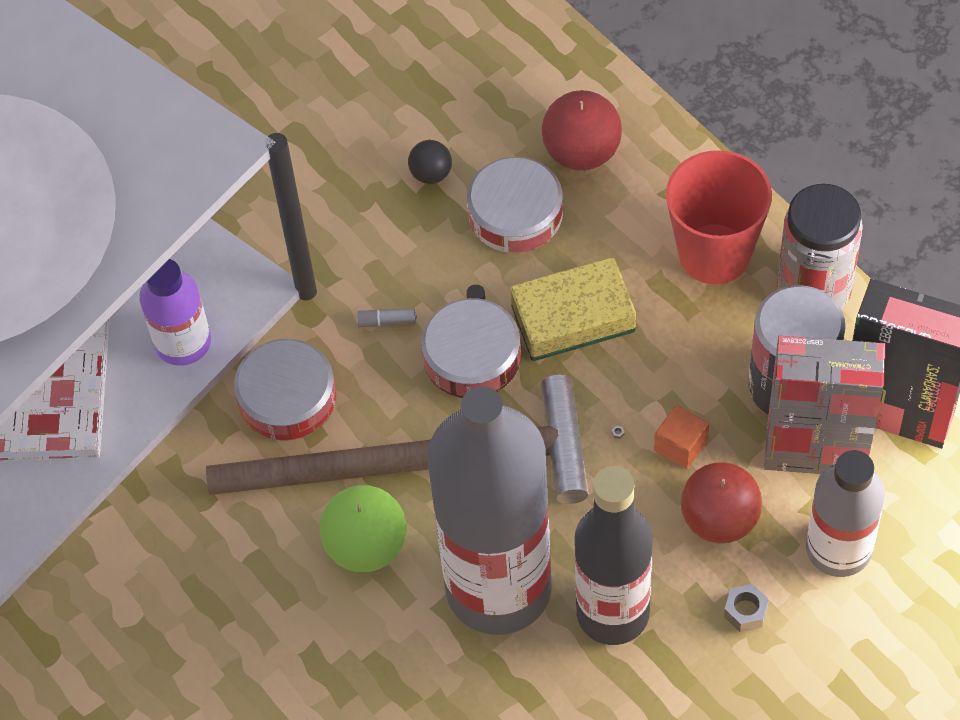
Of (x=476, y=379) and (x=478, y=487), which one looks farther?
(x=476, y=379)

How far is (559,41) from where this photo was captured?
228.5 cm

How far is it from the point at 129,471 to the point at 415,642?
0.963 feet

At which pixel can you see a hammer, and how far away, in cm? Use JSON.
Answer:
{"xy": [413, 456], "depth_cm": 204.8}

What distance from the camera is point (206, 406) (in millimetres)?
2108

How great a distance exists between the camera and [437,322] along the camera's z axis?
6.885 feet

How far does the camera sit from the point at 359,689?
1.97 metres

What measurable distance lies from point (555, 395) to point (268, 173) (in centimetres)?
36.2

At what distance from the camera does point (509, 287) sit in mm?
2154

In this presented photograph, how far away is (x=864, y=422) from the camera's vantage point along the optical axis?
6.437ft

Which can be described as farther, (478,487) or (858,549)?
(858,549)

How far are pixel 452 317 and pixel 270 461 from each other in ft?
0.66

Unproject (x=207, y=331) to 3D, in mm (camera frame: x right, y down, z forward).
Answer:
(-235, -25, 2107)

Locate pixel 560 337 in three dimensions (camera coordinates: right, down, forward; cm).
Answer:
(6.9, -1.9, 209.3)

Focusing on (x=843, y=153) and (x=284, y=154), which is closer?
(x=284, y=154)

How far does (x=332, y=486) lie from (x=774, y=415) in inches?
14.95

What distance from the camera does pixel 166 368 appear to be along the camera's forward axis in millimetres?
2114

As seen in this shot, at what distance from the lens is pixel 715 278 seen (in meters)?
2.13
